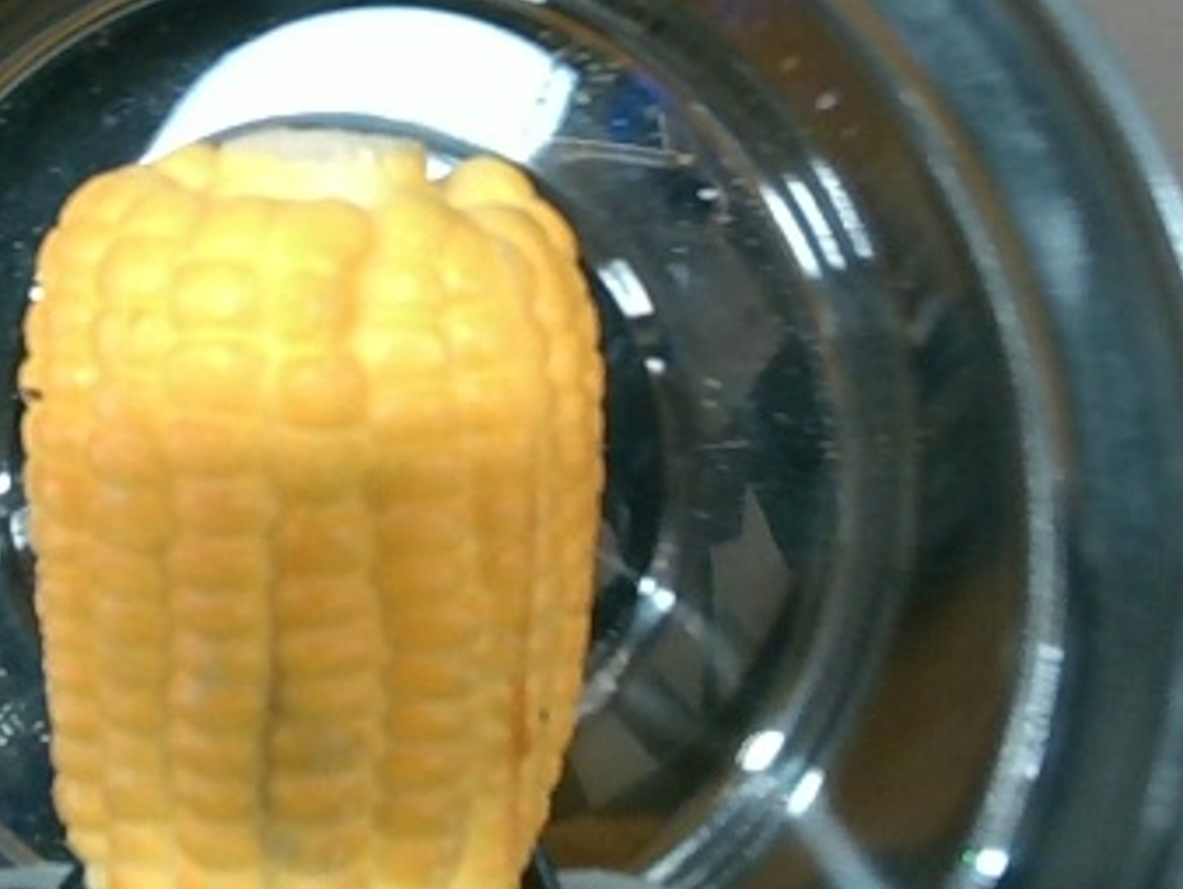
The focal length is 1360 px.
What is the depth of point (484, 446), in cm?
10.0
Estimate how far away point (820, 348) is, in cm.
22.3
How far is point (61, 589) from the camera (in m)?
0.104
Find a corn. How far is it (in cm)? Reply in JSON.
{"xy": [309, 383], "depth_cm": 9.7}
